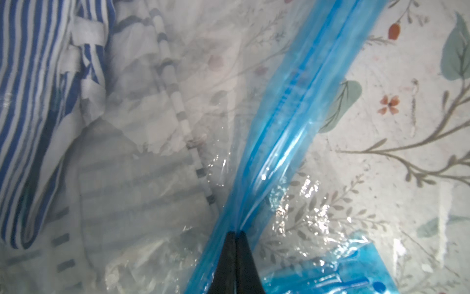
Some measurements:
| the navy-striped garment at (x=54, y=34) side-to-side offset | left 5.4 inches |
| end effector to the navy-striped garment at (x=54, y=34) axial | 3.3 inches |
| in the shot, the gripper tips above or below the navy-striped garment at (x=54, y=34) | below |
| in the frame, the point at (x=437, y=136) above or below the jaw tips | above |
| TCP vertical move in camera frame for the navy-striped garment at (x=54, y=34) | up |
